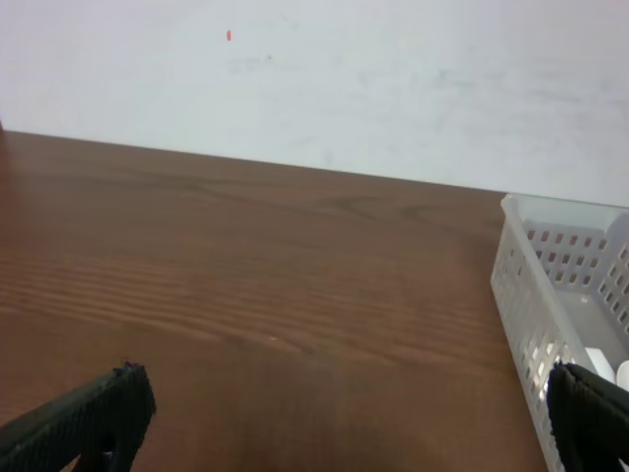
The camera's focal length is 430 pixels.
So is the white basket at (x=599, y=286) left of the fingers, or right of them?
Right for the white basket at (x=599, y=286).
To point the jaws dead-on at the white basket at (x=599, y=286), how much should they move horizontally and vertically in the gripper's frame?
Move the gripper 24.4 cm to the right and 15.0 cm down.
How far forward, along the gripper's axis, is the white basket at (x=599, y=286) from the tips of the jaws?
27.3 cm.
